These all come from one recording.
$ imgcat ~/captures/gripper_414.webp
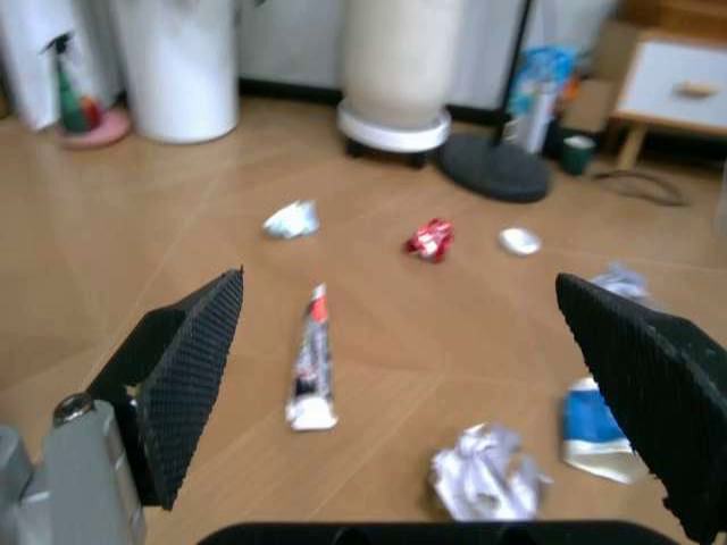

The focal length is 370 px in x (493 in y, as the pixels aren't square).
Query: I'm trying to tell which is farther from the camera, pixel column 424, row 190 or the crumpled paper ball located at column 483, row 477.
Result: It would be pixel column 424, row 190.
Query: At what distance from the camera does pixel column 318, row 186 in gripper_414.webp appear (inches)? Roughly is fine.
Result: About 44 in from the camera.
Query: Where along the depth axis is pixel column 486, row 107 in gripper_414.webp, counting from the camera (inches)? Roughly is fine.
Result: The camera is 66 in from pixel column 486, row 107 in gripper_414.webp.
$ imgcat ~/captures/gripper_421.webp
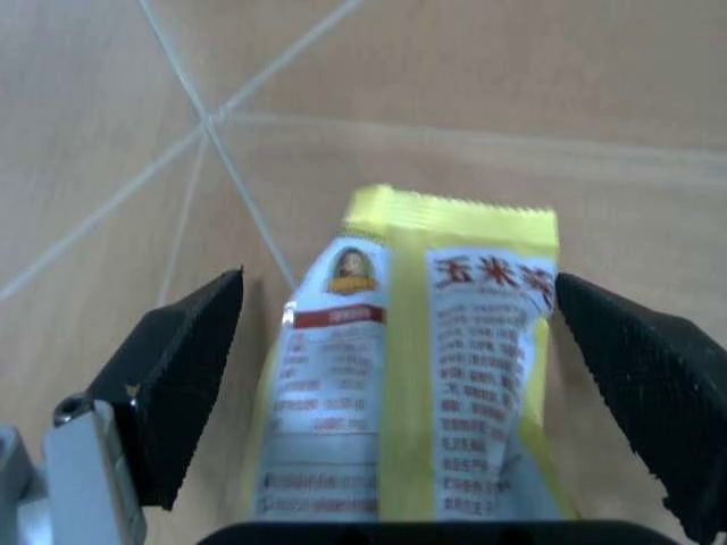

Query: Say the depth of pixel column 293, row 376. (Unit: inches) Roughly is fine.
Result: The depth is 5 in.
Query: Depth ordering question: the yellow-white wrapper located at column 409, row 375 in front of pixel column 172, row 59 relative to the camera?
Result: Yes
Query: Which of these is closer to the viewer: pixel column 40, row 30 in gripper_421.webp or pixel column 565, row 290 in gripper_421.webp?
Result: Closer: pixel column 565, row 290 in gripper_421.webp
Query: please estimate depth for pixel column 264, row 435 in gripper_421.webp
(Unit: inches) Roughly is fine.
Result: The depth is 4 in.
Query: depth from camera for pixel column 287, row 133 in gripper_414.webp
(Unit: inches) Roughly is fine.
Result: 55 in or so.
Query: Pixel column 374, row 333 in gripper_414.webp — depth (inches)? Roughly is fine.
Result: 29 in from the camera.
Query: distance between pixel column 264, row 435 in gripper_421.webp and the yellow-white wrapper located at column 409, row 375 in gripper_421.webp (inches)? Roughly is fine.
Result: Around 2 in, point to point.
